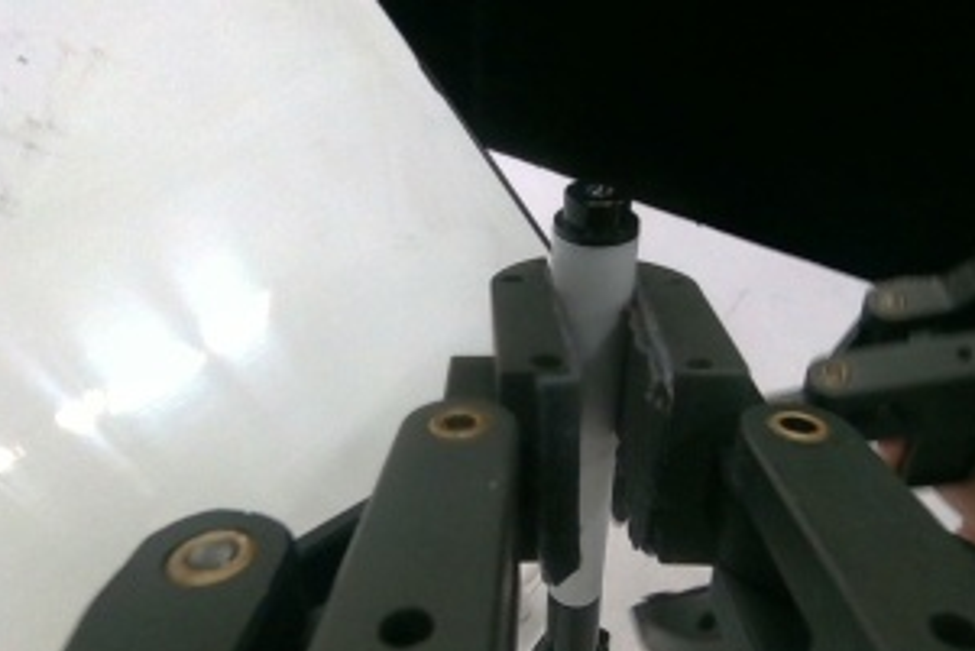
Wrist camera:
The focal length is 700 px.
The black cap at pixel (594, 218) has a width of 0.01 m.
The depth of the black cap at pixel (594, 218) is 0.10 m.
